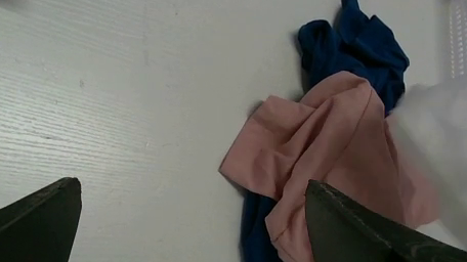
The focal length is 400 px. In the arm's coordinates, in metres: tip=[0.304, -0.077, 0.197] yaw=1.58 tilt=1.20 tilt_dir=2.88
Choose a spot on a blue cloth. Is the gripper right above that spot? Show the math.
Blue cloth: pixel (362, 47)
Going straight down, the gripper lands at: (58, 211)
Gap right in the picture ≈ 0.311 m
Gap up in the picture ≈ 0.197 m
Picture right, in the arm's axes = (cos(yaw), sin(yaw)) = (cos(1.58), sin(1.58)) = (-0.009, 1.000)
Picture up, in the arm's axes = (-sin(yaw), cos(yaw)) = (-1.000, -0.009)
Move = gap right * picture right + gap up * picture up = 0.311 * (-0.009, 1.000) + 0.197 * (-1.000, -0.009) = (-0.200, 0.309) m
Target = tip + move = (0.304, -0.077) + (-0.200, 0.309) = (0.104, 0.232) m
Distance to move = sqrt((-0.200)^2 + 0.309^2) = 0.368 m
Lined up (within 0.02 m)? 0.368 >= 0.02, so no
